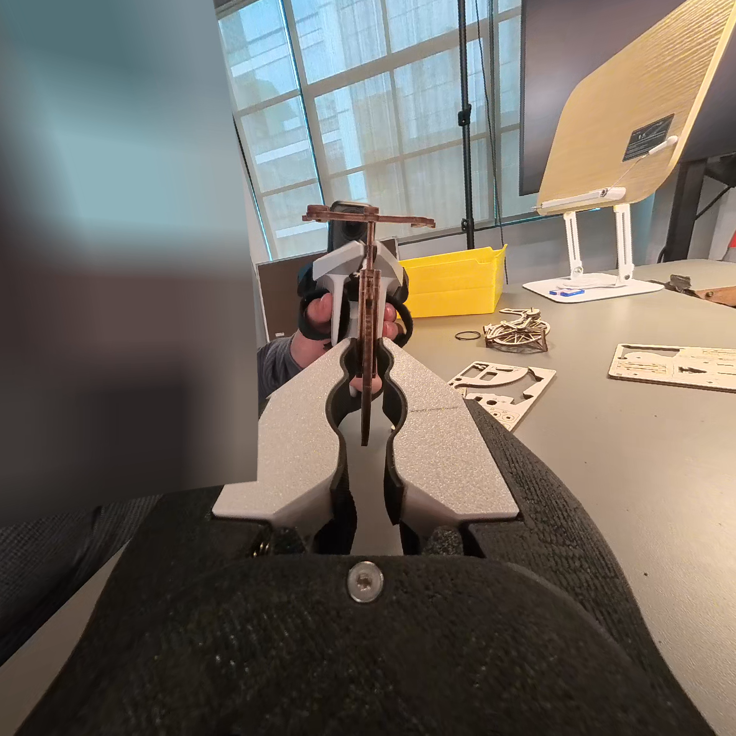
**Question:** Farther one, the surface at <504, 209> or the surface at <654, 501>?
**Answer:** surface at <504, 209>

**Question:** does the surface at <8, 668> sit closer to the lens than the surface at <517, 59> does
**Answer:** Yep

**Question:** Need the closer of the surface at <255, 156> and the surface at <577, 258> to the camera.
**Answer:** surface at <577, 258>

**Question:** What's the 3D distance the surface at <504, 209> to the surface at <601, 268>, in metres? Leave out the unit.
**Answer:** 0.94

